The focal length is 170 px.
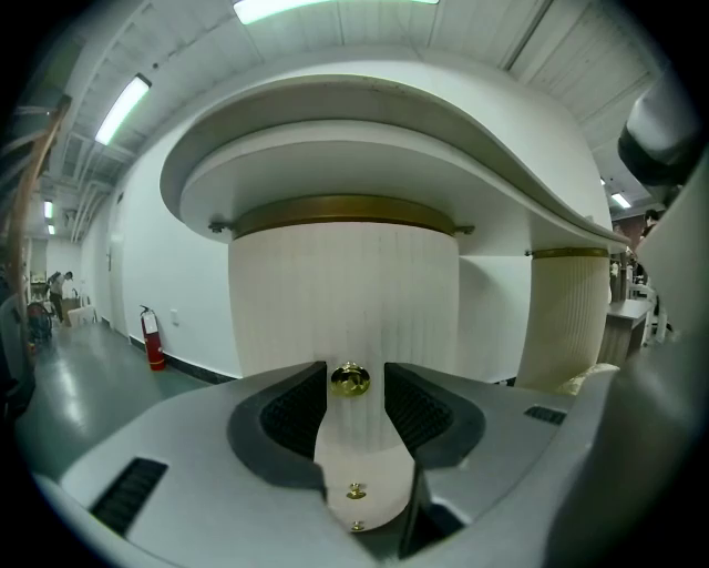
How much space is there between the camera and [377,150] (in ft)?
0.33

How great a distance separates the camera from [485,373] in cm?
63.1

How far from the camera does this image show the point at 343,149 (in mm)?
99

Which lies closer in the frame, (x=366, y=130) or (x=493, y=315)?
(x=366, y=130)

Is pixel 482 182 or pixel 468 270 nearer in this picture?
pixel 482 182

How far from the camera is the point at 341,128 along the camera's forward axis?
72mm

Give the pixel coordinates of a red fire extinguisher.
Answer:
[151,336]

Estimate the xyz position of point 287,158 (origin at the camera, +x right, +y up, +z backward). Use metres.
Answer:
(-0.051, 0.091, -0.102)

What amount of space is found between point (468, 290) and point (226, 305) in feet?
3.77

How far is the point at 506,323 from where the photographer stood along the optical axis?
2.039 feet

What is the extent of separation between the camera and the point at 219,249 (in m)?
0.72

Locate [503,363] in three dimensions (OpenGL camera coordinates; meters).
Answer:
(0.728, -0.407, -0.624)

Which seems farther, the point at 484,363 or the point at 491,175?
the point at 484,363

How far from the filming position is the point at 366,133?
7.4 cm

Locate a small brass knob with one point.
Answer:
(351, 381)

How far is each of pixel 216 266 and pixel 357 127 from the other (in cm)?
98.7

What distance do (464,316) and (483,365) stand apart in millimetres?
285

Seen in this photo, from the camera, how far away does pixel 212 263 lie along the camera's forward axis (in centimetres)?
72.8

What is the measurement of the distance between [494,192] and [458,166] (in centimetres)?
5.9
